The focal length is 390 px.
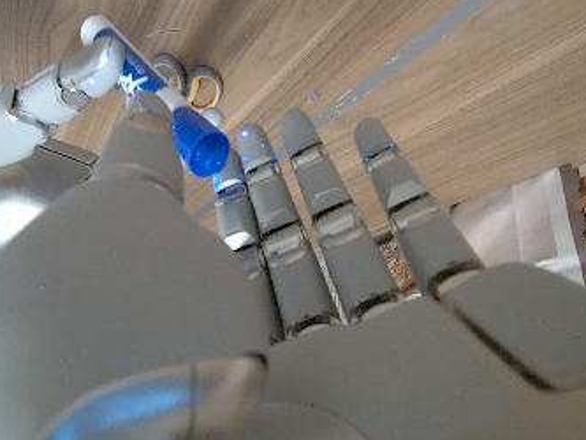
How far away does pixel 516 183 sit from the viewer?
21.64 inches

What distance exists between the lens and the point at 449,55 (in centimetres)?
38.9

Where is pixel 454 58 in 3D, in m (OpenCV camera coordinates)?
(0.152, -0.140, 0.392)

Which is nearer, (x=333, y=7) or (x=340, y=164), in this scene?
(x=333, y=7)

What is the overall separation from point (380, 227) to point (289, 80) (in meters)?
0.340

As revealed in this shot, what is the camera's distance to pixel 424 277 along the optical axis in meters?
0.094

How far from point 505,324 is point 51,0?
1.513 feet

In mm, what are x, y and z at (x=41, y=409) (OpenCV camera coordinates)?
(-27, 19, 40)

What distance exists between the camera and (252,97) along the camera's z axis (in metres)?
0.456

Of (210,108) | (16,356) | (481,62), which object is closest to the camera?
(16,356)

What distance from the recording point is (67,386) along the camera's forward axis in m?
0.041

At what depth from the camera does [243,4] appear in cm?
36.0

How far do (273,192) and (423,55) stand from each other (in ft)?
1.061

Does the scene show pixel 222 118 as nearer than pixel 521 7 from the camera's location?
No

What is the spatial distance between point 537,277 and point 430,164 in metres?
0.484

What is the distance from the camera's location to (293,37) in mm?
385

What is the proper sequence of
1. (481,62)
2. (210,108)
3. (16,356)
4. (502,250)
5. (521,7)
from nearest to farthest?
(16,356) < (521,7) < (481,62) < (210,108) < (502,250)

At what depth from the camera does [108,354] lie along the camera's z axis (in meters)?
0.043

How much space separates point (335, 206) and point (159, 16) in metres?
0.349

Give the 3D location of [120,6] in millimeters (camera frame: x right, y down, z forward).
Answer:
(-167, -189, 372)

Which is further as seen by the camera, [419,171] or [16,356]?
[419,171]

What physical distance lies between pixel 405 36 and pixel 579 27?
0.460ft

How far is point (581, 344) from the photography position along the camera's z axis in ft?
0.197
